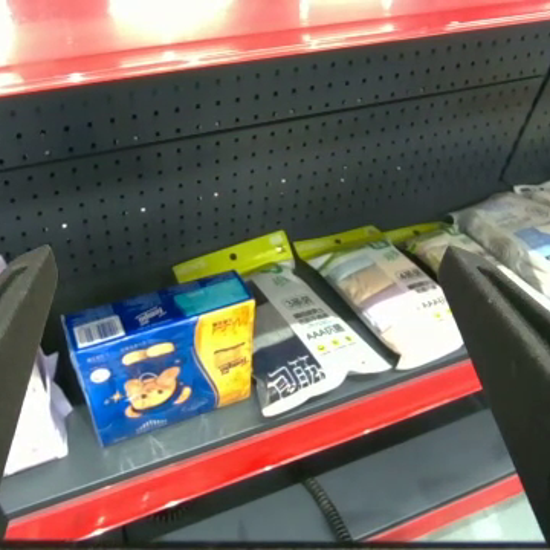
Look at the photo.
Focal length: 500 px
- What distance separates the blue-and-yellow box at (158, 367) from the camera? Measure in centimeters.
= 43.8
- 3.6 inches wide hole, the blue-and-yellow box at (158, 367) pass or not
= no
